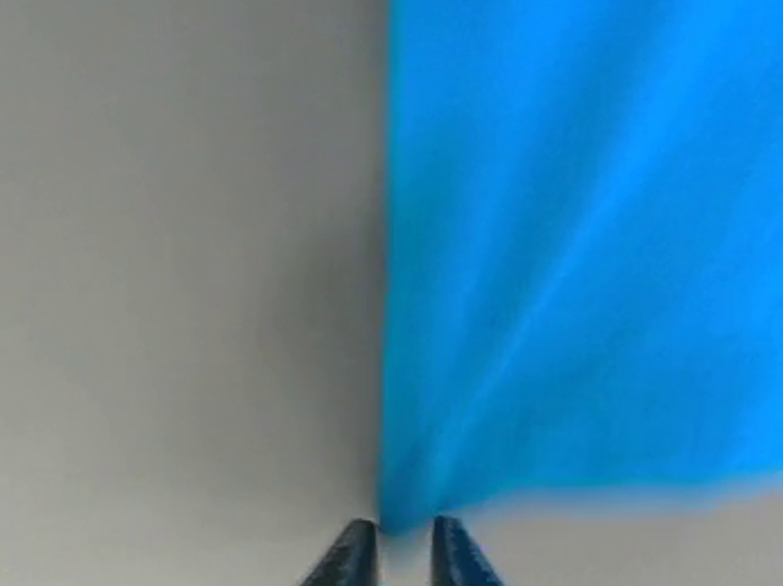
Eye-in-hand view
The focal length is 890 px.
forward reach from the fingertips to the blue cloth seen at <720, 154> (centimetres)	3.0
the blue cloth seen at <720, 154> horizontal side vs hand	right
